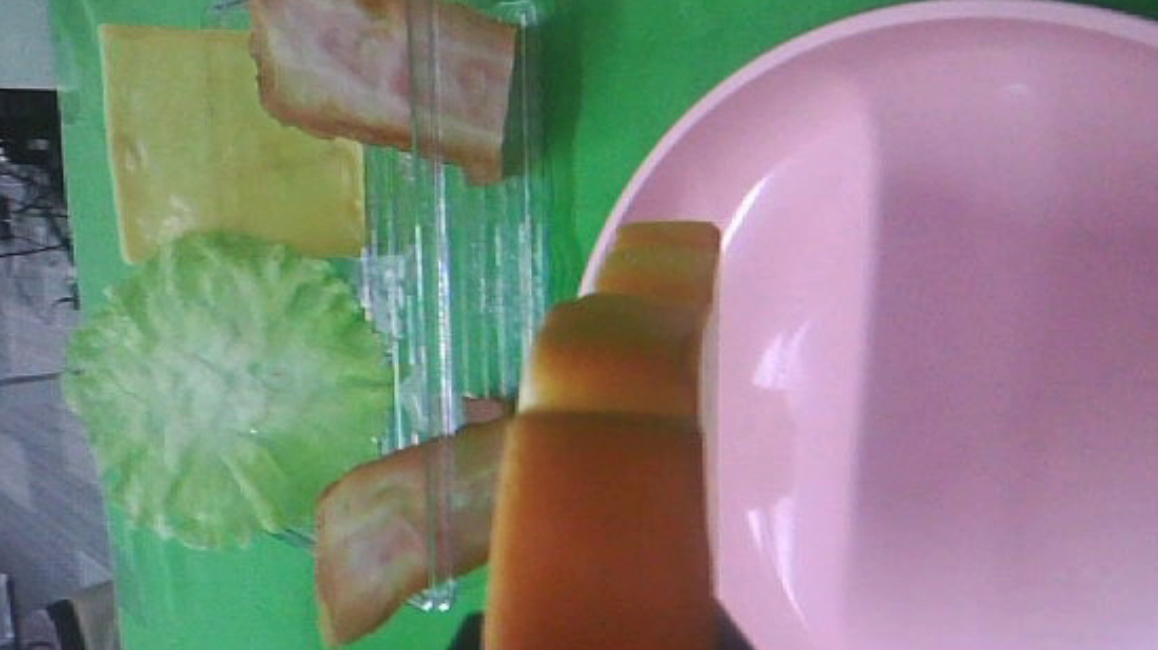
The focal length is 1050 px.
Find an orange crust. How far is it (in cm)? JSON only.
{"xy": [602, 617], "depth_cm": 8.1}
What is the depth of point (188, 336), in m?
0.39
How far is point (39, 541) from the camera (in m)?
4.24
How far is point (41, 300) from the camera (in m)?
3.78
